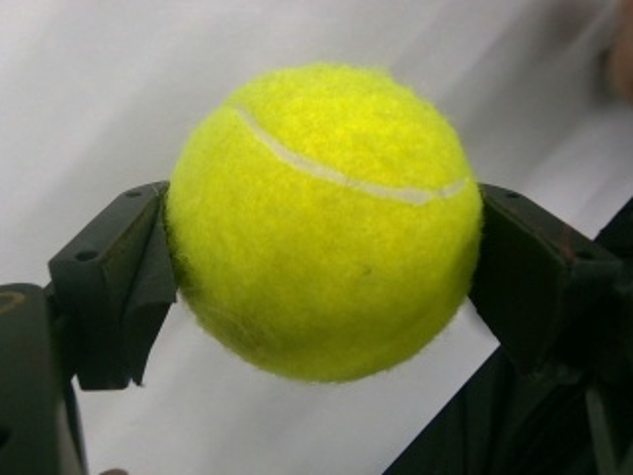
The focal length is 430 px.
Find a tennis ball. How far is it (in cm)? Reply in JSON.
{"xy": [323, 212], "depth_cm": 7.3}
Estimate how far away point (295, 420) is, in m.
0.196
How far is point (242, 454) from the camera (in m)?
0.195
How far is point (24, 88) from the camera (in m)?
0.151
